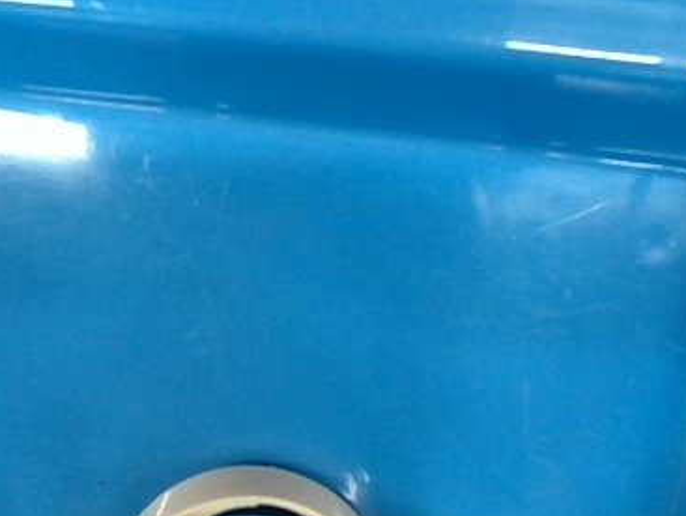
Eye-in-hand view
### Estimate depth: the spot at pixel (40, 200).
~14.6 cm

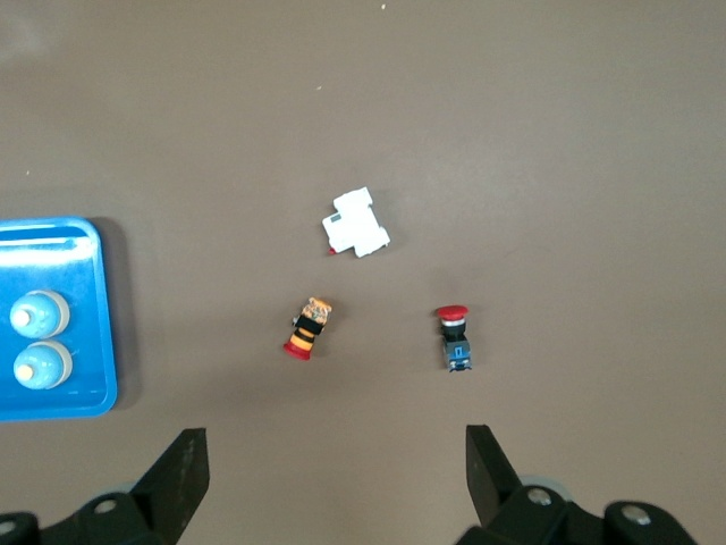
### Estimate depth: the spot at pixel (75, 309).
~59.2 cm

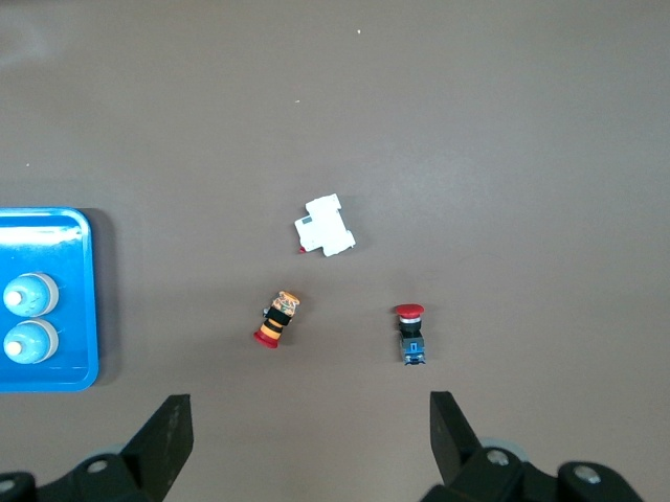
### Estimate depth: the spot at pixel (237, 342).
~59.3 cm

